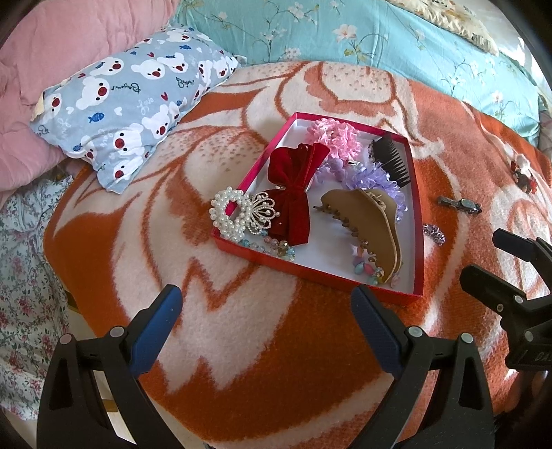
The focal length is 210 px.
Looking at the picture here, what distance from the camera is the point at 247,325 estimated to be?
173mm

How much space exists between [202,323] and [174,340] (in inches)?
1.67

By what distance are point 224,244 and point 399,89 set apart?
0.580 meters

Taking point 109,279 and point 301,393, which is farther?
point 109,279

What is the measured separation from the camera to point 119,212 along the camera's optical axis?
0.280 m

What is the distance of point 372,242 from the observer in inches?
6.98

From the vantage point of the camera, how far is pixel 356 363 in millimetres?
140

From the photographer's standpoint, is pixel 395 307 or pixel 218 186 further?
pixel 218 186

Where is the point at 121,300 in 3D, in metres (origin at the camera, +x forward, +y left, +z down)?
(0.208, 0.178, 0.092)

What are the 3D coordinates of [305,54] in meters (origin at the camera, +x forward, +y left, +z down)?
(0.461, -0.115, -0.500)

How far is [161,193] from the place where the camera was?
294mm

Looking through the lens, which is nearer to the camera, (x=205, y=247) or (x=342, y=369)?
(x=342, y=369)

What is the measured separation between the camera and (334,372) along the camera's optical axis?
14.1 centimetres

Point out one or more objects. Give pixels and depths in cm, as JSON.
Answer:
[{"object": "bear-print pillow", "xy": [127, 103], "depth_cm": 28.5}, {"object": "orange-and-cream woven blanket", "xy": [241, 345], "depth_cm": 16.7}]

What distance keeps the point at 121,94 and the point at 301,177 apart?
36.4cm

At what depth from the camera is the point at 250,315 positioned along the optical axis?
0.177 m

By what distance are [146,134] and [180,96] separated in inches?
4.90

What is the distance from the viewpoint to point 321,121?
308mm
